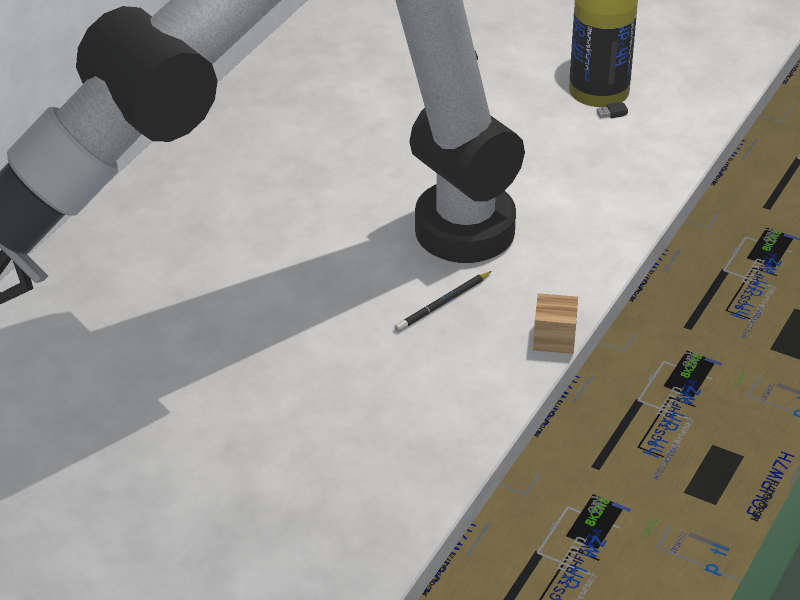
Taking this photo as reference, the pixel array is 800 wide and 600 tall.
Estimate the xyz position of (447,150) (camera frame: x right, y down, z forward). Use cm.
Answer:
(4.5, -14.3, 179.0)

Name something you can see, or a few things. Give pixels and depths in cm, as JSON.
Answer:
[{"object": "block", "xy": [555, 323], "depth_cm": 173.9}, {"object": "plug", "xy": [613, 110], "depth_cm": 203.8}]

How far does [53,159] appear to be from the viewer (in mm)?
1437

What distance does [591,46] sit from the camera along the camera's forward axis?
201.0 centimetres

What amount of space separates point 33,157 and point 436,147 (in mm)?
481

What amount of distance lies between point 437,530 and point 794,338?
1543 mm

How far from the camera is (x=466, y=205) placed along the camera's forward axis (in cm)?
183.4

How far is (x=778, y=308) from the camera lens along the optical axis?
3066 millimetres

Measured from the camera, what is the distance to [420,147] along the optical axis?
1819mm

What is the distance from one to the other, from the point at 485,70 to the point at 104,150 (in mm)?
752

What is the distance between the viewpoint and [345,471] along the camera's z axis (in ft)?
5.413

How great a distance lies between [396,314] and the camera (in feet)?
5.921

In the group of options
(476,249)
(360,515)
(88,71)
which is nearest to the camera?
(88,71)

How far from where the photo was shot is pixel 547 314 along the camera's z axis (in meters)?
1.746

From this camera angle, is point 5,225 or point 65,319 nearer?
point 5,225

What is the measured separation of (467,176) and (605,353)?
1.253 metres

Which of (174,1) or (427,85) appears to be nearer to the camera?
(174,1)

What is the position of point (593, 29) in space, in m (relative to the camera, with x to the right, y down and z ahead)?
(0.206, -0.288, 1.995)
